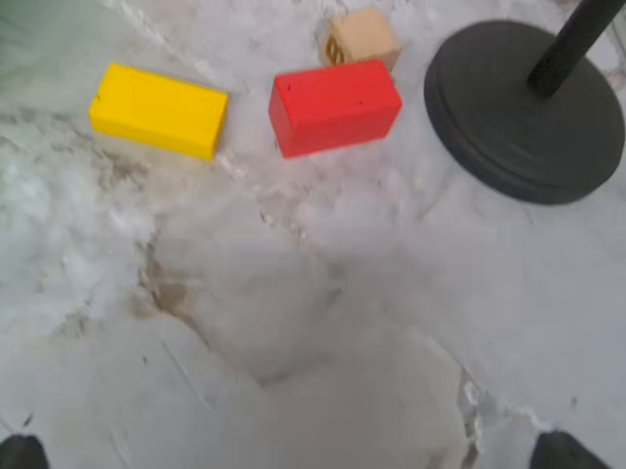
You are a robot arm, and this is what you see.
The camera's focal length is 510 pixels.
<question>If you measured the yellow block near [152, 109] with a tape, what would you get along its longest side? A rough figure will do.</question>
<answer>6 centimeters</answer>
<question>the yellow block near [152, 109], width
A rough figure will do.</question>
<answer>3 centimeters</answer>
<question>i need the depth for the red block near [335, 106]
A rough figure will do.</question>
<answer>24 centimeters</answer>
